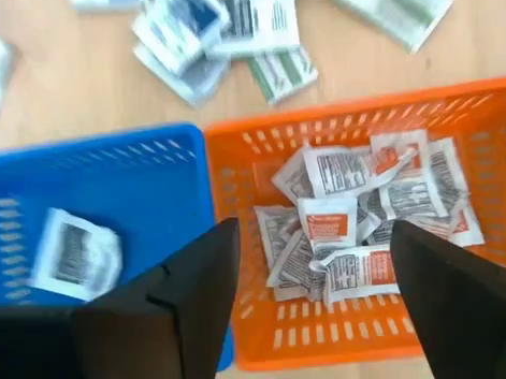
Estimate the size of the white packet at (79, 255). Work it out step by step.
Real size: about 4.8 cm
Edges: (69, 295), (89, 222)
Apparent size = sqrt((89 - 69)^2 + (295 - 222)^2) = 76 px
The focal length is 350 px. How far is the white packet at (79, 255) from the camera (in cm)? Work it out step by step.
Depth = focal length * real size / apparent size = 350 * 4.8 / 76 = 22.1 cm
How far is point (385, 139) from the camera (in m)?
0.195
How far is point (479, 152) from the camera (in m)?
0.190
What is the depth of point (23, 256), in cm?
21.5
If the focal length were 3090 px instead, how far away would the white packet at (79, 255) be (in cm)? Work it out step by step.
Depth = focal length * real size / apparent size = 3090 * 4.8 / 76 = 195.2 cm
